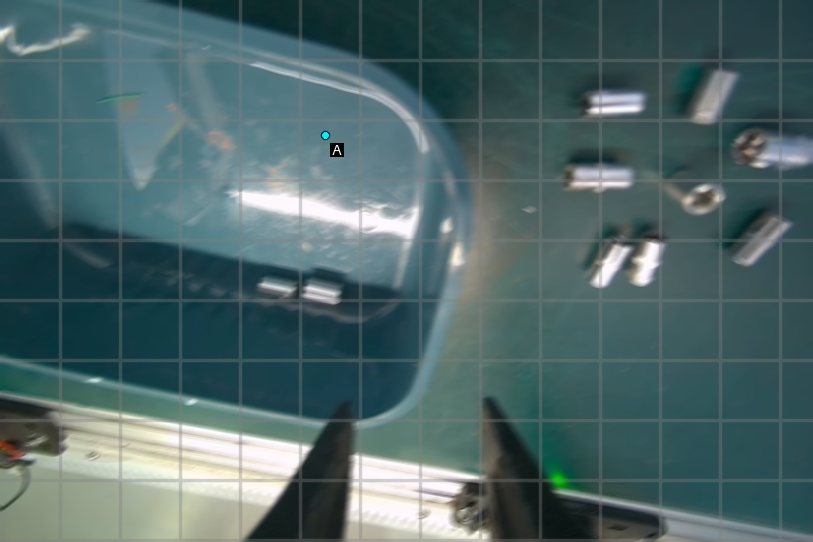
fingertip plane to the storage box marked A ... 10.3 cm.
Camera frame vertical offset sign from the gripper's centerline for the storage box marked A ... Up.
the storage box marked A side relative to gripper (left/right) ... Left.
